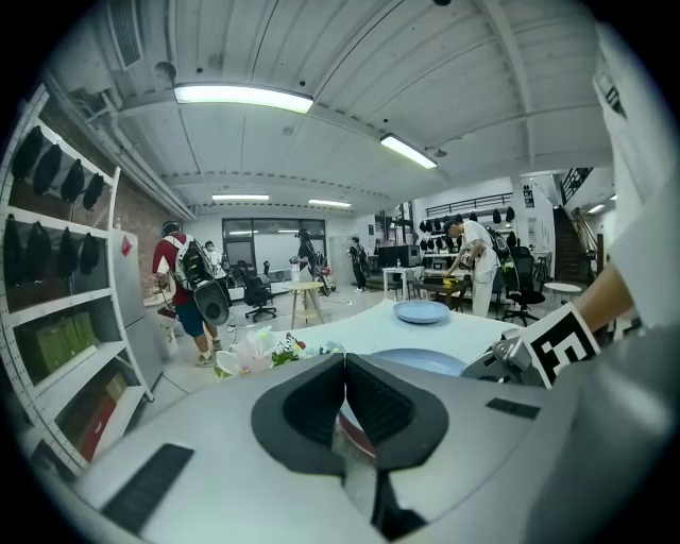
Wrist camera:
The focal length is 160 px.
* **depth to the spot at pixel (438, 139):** 1.92 metres.
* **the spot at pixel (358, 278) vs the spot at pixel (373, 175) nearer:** The spot at pixel (373, 175).
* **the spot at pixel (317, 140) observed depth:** 2.06 metres.
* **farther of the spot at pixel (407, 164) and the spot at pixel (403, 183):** The spot at pixel (403, 183).
